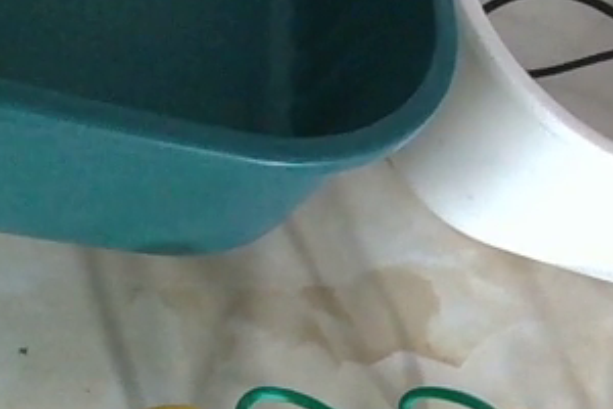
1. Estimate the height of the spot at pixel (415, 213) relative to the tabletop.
0.0 in
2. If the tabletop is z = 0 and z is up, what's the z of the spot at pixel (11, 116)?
2.5 in
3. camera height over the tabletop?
6.7 in
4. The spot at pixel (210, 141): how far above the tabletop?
2.6 in
